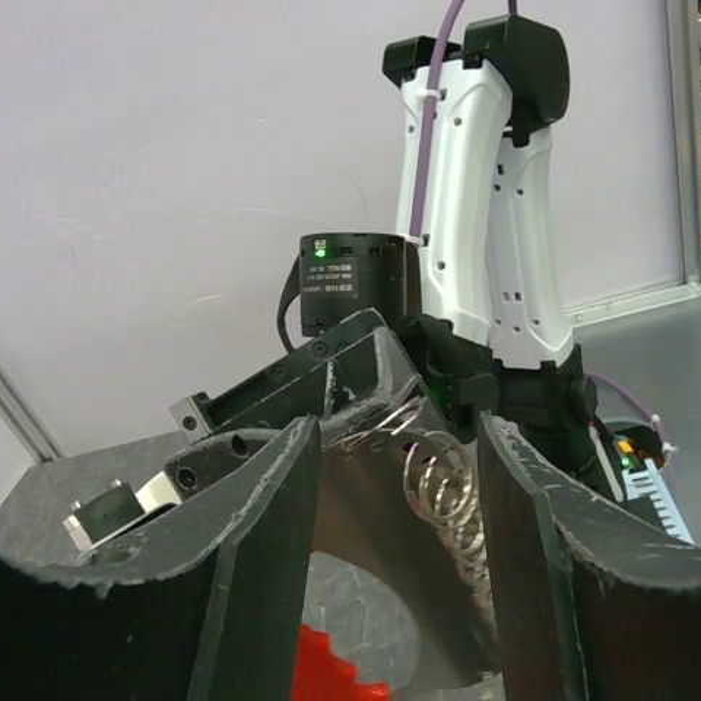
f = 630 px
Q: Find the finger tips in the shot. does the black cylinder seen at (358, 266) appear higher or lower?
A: higher
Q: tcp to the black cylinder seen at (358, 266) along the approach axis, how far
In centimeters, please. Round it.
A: 15 centimeters
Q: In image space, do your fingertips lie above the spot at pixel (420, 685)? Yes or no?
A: yes
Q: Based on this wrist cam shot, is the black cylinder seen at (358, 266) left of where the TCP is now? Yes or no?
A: yes
